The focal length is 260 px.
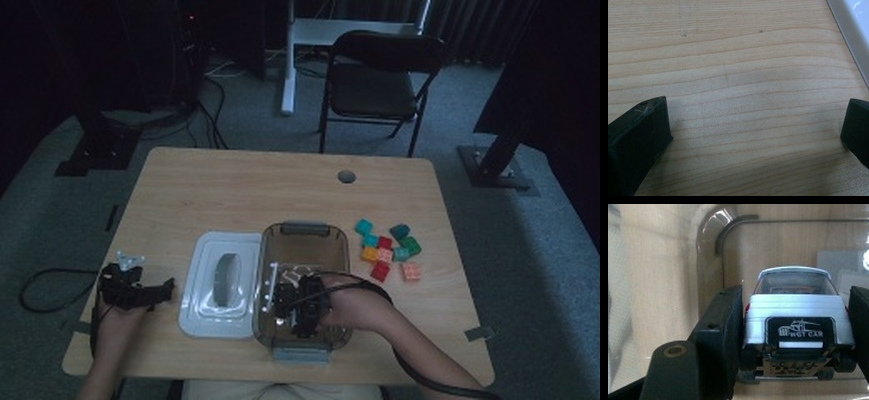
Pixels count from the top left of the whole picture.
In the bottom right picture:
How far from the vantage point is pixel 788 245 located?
14.8 centimetres

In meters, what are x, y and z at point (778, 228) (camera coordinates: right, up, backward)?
(0.023, 0.043, -0.147)

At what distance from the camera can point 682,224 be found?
15.3 centimetres

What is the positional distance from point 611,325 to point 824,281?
0.13 meters

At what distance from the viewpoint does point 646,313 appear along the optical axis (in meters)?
0.17

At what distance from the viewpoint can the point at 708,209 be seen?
0.15 m

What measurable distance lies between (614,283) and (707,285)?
0.182 feet

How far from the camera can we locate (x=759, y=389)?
0.17 m

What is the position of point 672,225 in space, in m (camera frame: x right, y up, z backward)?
(-0.038, 0.044, -0.154)

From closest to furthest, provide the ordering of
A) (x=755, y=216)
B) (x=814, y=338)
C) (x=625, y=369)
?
(x=814, y=338) → (x=755, y=216) → (x=625, y=369)

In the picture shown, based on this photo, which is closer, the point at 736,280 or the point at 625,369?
the point at 736,280

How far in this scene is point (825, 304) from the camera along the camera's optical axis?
92 millimetres

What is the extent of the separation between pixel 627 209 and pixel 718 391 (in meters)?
0.12

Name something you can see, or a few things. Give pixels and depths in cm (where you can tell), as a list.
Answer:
- clear plastic bin (708, 224)
- silver toy car (794, 313): 9.0 cm

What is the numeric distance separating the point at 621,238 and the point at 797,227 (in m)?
0.10

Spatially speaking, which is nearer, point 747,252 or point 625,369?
point 747,252

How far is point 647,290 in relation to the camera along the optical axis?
163 millimetres

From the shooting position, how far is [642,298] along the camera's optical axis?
165mm
